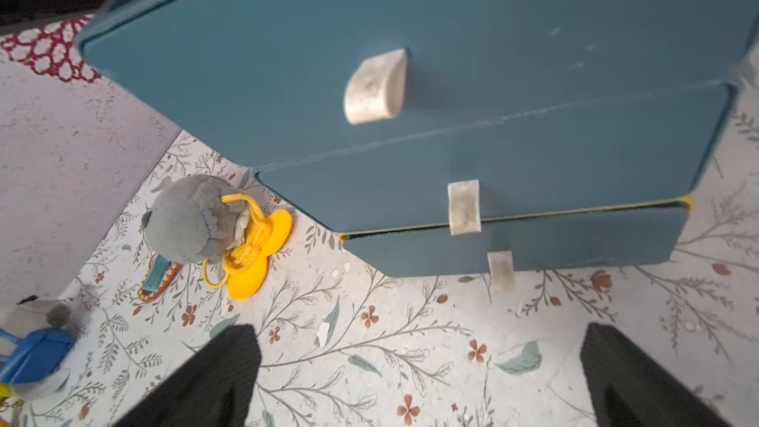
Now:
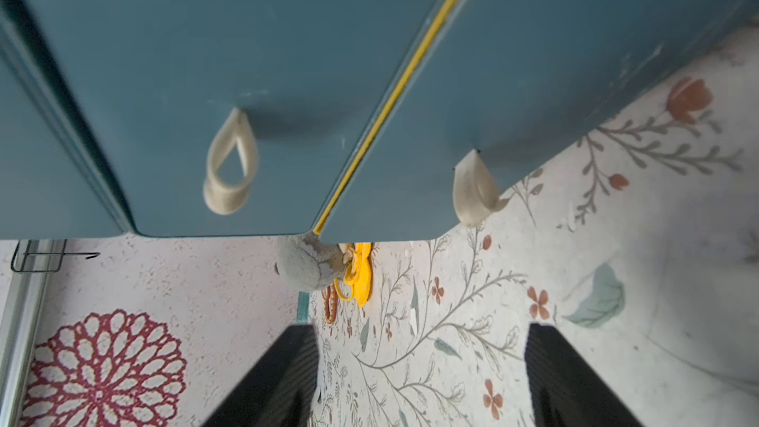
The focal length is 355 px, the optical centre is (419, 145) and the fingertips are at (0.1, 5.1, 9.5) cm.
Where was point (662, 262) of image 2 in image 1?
[567, 350]
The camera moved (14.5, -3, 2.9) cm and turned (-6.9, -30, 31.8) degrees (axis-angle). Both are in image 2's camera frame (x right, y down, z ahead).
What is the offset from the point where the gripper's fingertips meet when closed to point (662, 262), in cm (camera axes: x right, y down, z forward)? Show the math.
In image 1: (567, 350)
Lens distortion: small
With the camera's turn undone = (567, 350) rotated by (6.9, 30, -31.8) degrees = (1006, 170)
Disparity in x = 1006 − 662 = 344 px
Pixels from centre = 1006 − 419 = 587 px
Depth = (focal length × move right − pixels from centre × move ahead) ÷ disparity = (355 × 14.5 − 587 × 2.9) ÷ 344 = (5147.5 − 1702.3) ÷ 344 = 3445.2 ÷ 344 = 10.0 cm
Right of the camera ≈ 6.9 cm
Down from the camera ≈ 3.1 cm
From the fingertips = (right, down, depth) − fingertips = (6.9, 3.1, 10.0) − (0.1, 5.1, 9.5) = (6.8, -2.0, 0.5) cm
Between the fingers? no
